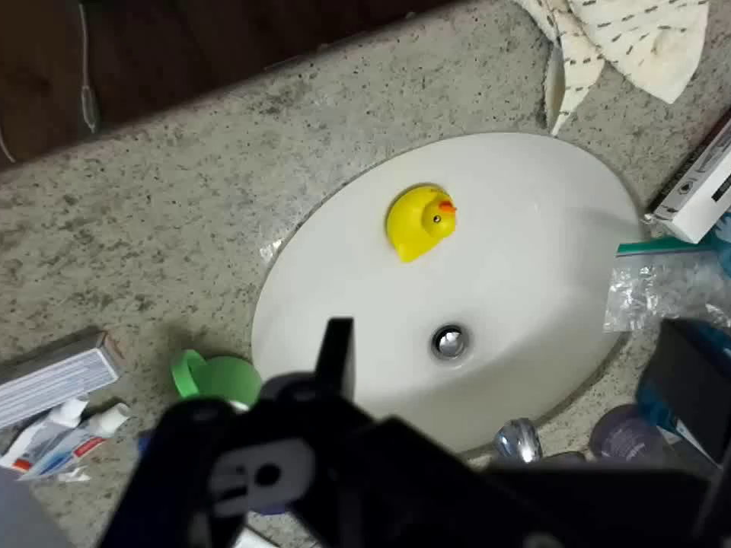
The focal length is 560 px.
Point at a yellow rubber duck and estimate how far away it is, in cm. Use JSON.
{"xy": [419, 223], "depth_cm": 52.5}
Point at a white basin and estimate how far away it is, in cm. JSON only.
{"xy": [511, 278], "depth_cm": 59.1}
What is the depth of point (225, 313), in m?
0.50
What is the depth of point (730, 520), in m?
0.07
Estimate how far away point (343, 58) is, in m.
0.45
